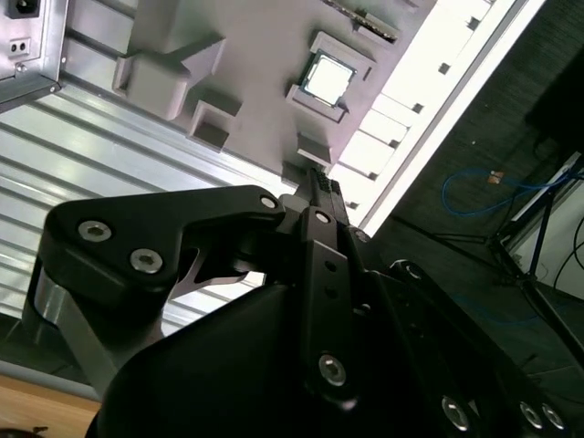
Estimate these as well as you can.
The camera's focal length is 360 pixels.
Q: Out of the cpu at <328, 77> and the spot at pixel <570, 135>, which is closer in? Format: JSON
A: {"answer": "cpu at <328, 77>"}
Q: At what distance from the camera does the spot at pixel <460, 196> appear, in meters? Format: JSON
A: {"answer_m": 1.348}
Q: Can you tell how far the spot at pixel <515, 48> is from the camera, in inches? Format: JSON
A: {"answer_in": 42.2}
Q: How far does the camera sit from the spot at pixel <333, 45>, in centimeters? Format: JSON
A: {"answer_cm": 29.9}
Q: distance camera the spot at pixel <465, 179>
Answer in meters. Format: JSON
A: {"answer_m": 1.311}
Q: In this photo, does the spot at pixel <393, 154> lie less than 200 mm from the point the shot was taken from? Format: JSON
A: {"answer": false}
